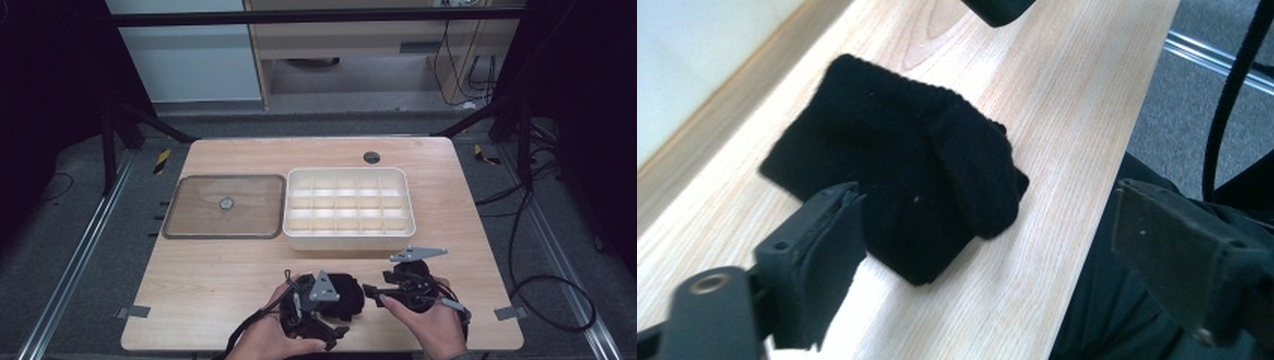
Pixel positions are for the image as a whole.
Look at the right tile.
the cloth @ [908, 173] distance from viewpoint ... 5 inches
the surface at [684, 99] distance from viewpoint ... 6 inches
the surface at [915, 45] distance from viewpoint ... 8 inches
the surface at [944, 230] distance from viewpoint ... 5 inches
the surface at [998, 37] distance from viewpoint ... 8 inches
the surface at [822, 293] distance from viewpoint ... 3 inches
